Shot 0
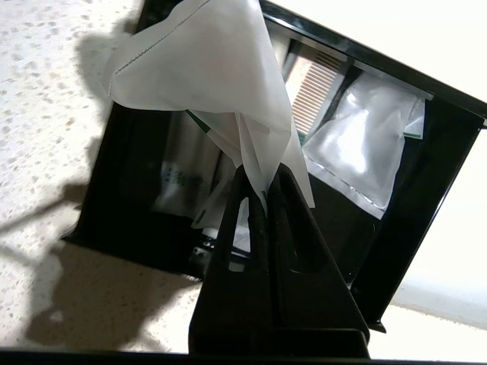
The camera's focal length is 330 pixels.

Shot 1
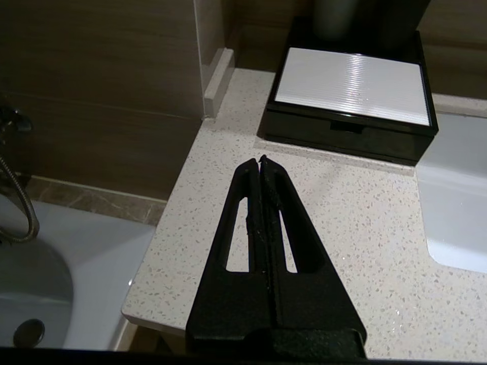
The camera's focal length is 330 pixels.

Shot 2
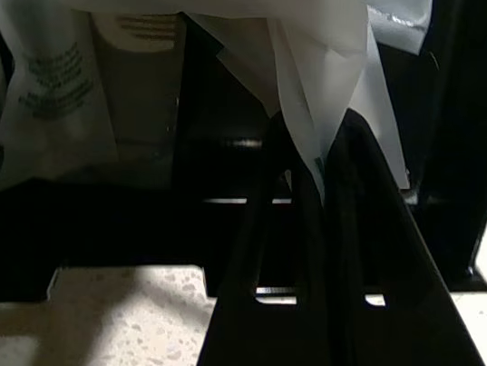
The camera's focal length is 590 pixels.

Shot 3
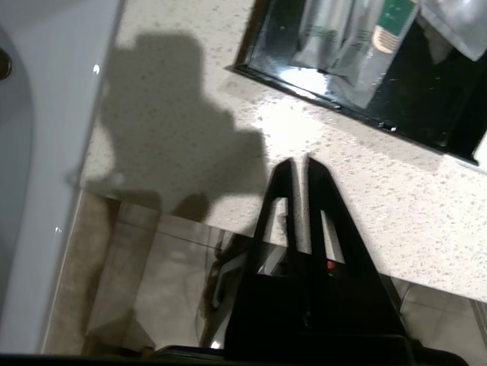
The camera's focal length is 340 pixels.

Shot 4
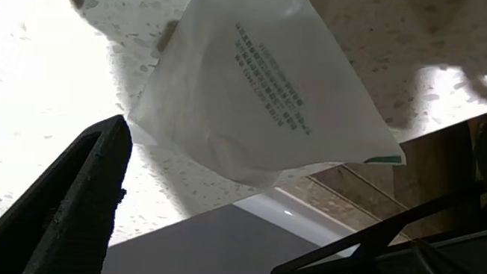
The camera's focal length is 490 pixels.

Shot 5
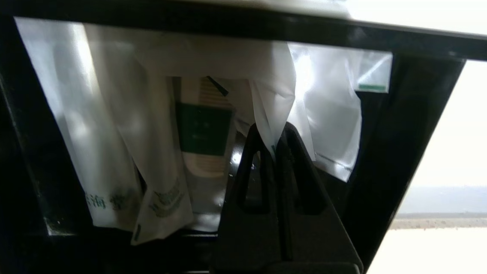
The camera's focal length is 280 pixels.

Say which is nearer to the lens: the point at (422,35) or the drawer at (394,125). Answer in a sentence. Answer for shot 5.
The point at (422,35) sits closer.
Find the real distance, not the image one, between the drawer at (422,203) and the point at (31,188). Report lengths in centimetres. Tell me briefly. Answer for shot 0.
Straight line: 26.0 cm.
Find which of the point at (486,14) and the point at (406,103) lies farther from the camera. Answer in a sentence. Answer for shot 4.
My answer is the point at (406,103).
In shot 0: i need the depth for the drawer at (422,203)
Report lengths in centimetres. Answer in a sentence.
I'd estimate 21.8 cm.
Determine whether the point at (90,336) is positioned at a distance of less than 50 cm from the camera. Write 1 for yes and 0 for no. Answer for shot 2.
1
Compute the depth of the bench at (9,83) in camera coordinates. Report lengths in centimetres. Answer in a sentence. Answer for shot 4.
I'd estimate 17.1 cm.
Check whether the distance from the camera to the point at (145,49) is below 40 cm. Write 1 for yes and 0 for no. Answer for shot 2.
1
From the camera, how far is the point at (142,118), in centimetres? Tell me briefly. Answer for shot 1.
Close to 54.2 cm.
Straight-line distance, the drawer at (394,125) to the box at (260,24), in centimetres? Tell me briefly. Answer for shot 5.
9.8 cm
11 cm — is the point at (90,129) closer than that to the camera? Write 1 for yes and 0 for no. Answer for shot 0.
0
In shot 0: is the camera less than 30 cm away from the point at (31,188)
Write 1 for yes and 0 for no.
1
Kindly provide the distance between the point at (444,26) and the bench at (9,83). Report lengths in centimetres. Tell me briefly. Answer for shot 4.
Roughly 14.1 cm.
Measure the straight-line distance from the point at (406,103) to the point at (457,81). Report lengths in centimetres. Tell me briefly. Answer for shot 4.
About 1.8 cm apart.
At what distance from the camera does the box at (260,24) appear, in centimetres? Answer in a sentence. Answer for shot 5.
It's about 8.2 cm away.
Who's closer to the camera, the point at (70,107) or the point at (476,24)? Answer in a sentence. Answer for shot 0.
It's the point at (476,24).
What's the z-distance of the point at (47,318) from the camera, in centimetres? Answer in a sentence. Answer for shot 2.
The point at (47,318) sits about 22.8 cm away.
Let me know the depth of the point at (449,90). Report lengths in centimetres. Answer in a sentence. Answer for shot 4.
The camera is 15.2 cm from the point at (449,90).
